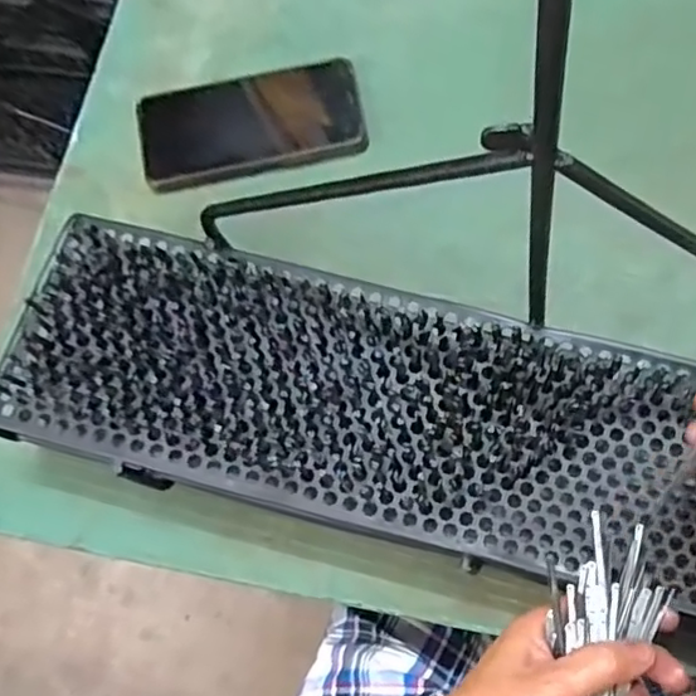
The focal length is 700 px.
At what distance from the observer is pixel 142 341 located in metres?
0.463

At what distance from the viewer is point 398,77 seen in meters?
0.596

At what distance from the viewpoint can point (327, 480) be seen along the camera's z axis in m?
0.406

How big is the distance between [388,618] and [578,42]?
1.500 ft

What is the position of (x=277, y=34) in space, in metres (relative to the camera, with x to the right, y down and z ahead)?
(-0.041, -0.227, 0.603)

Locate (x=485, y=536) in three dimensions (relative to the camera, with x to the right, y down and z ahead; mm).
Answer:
(77, 107, 376)

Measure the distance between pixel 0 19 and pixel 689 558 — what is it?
1.437 m

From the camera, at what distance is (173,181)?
1.940 ft

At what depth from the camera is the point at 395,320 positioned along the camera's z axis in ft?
1.407

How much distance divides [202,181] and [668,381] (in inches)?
14.83

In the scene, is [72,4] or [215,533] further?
[72,4]

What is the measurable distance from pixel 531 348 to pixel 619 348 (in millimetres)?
52

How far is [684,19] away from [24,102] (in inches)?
49.47

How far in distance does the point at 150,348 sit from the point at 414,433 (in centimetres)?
16.6

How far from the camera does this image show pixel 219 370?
446mm

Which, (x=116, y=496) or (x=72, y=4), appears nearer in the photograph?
(x=116, y=496)

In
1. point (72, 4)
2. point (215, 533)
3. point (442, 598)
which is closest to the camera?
point (442, 598)

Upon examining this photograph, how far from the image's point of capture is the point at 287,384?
1.425ft

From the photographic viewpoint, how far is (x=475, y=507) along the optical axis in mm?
384

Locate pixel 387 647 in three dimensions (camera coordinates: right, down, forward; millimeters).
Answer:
(29, 220, 492)

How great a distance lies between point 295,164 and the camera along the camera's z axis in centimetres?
56.7

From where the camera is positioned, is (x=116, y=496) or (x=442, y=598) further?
(x=116, y=496)

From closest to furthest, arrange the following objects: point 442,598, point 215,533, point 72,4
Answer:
point 442,598
point 215,533
point 72,4
